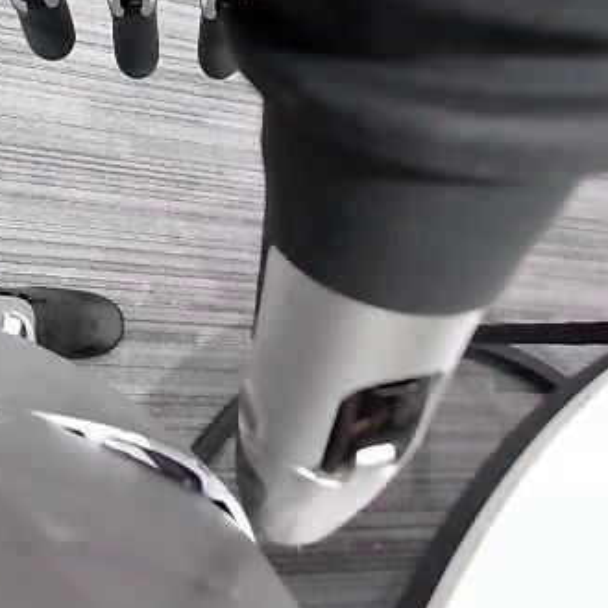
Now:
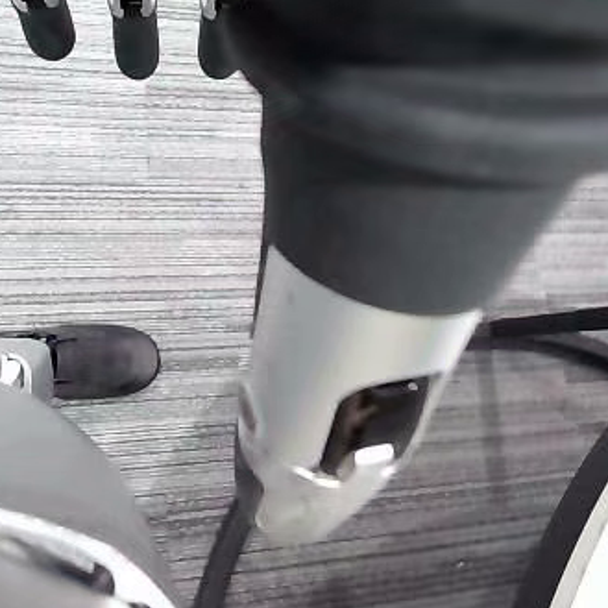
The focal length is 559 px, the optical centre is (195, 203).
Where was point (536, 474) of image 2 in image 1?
[455, 470]
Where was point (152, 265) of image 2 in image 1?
[126, 238]
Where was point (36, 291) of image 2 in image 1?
[11, 250]
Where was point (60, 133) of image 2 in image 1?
[50, 101]
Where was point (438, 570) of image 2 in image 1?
[356, 545]
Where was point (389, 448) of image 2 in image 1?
on the gripper
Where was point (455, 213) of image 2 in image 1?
on the gripper
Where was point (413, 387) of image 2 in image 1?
on the gripper
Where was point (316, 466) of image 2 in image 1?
on the gripper
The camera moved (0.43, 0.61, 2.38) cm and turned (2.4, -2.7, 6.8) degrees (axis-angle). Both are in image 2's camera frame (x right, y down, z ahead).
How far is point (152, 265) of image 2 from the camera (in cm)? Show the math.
Same point in image 1: (126, 238)
Lens distortion: small
Without the rotation = (126, 238) rotated by (-2.4, 2.7, -6.8) degrees = (158, 268)
Disparity in x = 158 - 152 = 6 px, too small to triangulate
Estimated depth: about 55.8 cm
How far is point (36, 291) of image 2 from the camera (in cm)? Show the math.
Same point in image 1: (11, 250)
Lens distortion: small
Without the rotation = (11, 250) rotated by (-2.4, 2.7, -6.8) degrees = (47, 293)
Disparity in x = 47 - 36 = 11 px
Pixels from centre = 47 - 195 = -148 px
Depth = (focal length * move right - pixels from centre * move ahead) / disparity = (559 * 0.43 - (-148) * 2.38) / 11 = (240.37 - (-352.24)) / 11 = 592.61 / 11 = 53.9 cm
